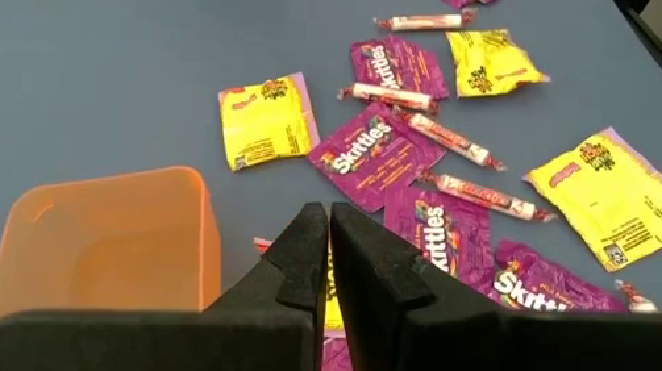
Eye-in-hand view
Q: Where would you grab the yellow packet at <629, 211>, its right or left side, to pull it out toward the nearest side edge of the image?
A: right
Q: Would tapping the orange bin at <111, 245> from the left move it closer to the middle of the image?
A: yes
